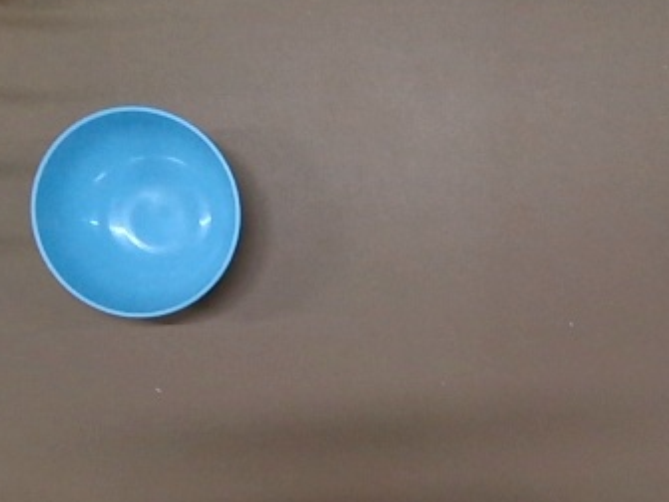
- Euclidean the surface at (x=210, y=453)–the surface at (x=546, y=319): 262 mm
- depth reading for the surface at (x=251, y=102): 560 mm
- the surface at (x=546, y=319) observed depth: 543 mm
- 3D distance between the surface at (x=662, y=393) and the surface at (x=544, y=357): 91 mm
- range to the surface at (x=544, y=357): 543 mm
- depth at the surface at (x=210, y=453): 558 mm
